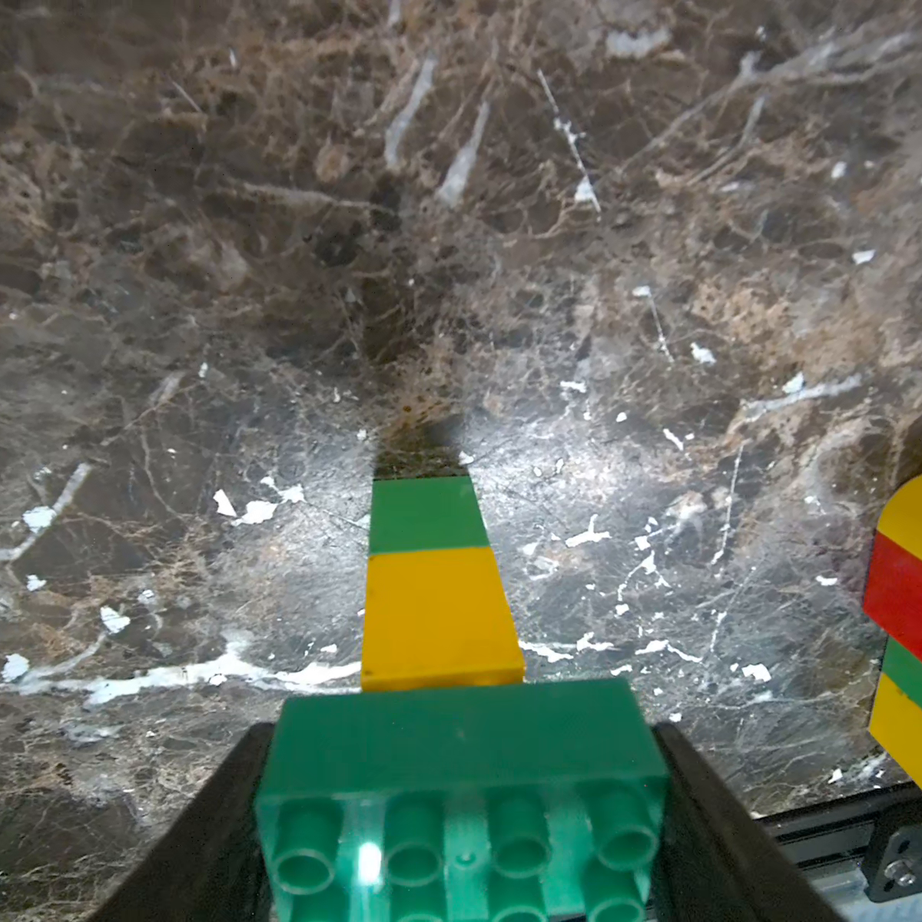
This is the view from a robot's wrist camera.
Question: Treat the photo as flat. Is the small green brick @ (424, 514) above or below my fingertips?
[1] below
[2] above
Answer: 2

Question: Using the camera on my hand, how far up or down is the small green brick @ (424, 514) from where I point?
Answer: 0.9 centimetres up

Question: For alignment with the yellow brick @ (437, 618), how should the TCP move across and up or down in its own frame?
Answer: 0.5 centimetres left / 0.8 centimetres up

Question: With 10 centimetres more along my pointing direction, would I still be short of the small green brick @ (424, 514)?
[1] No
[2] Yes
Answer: 1

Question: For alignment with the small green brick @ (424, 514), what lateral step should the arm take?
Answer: 1.0 centimetres left

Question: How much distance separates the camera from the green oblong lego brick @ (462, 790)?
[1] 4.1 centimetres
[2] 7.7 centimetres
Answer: 2

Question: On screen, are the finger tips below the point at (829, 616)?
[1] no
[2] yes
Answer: 2

